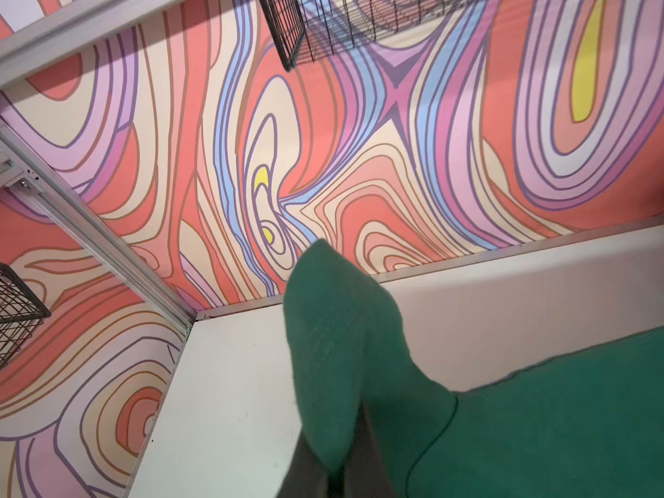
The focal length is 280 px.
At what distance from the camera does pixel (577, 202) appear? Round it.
46 cm
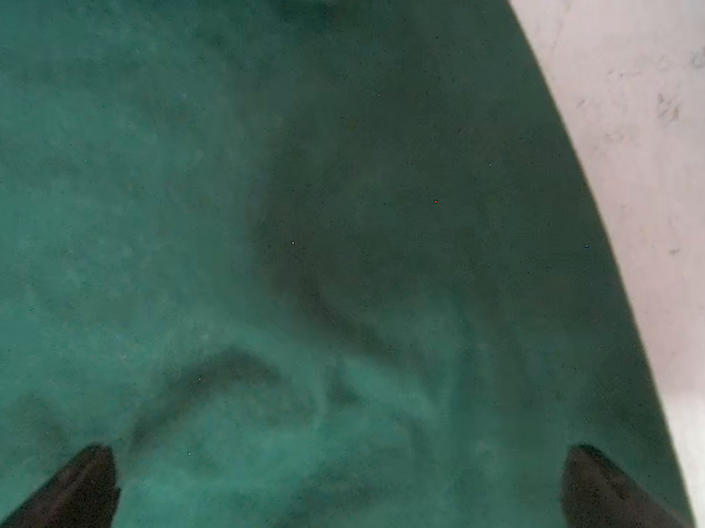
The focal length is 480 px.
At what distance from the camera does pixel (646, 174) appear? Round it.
13 cm
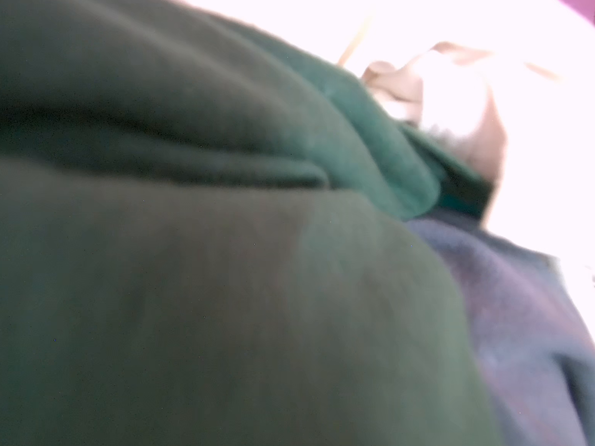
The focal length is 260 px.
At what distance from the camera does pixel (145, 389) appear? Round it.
4 cm
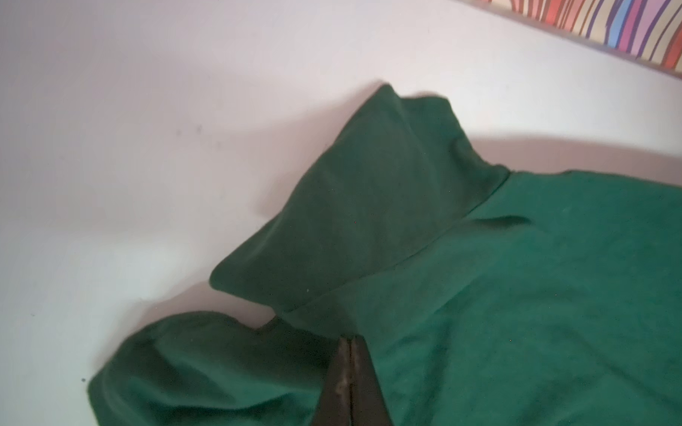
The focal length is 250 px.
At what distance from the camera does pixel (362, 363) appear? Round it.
8 cm
